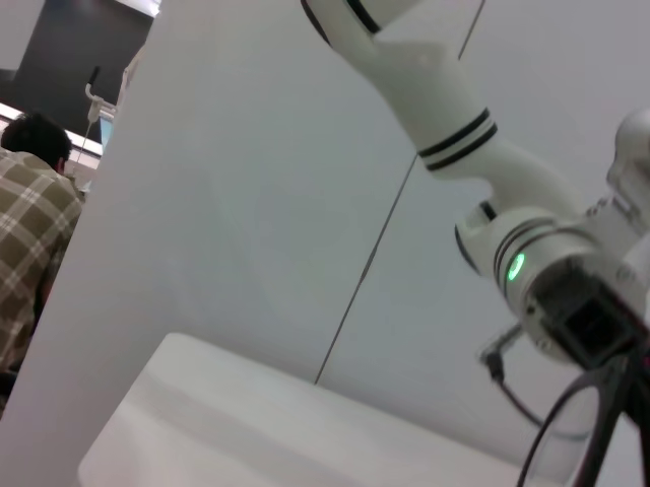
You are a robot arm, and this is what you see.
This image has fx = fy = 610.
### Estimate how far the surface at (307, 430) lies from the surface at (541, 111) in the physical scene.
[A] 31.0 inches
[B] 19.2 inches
B

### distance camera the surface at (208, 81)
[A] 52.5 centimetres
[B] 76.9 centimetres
B

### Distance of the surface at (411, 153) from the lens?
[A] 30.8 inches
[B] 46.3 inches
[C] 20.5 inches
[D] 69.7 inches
A

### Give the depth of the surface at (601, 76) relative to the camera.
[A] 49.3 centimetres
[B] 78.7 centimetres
B

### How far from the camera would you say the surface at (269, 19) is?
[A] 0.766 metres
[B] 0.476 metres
A

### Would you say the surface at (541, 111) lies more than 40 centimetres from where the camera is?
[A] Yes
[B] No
A

